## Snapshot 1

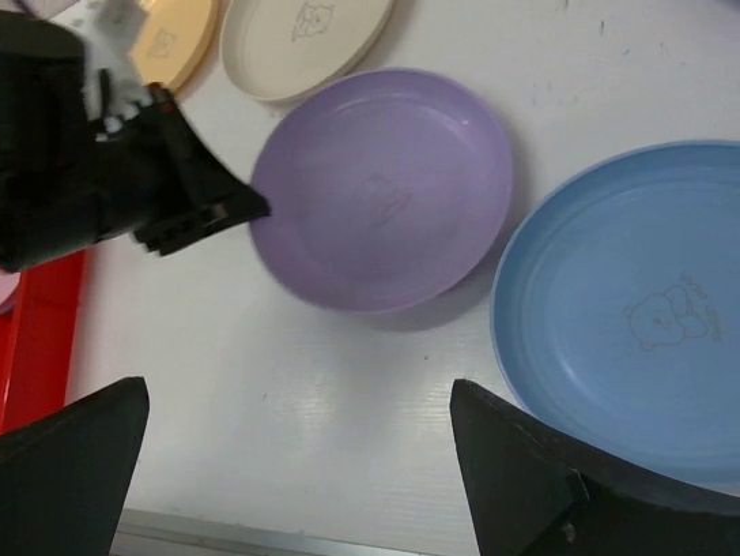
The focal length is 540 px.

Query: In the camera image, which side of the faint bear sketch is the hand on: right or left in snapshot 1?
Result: left
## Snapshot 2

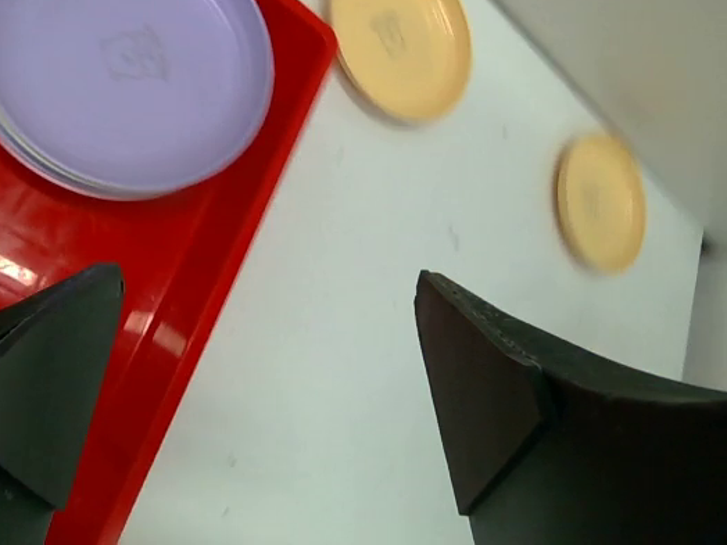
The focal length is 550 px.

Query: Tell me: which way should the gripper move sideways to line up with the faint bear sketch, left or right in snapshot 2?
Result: left
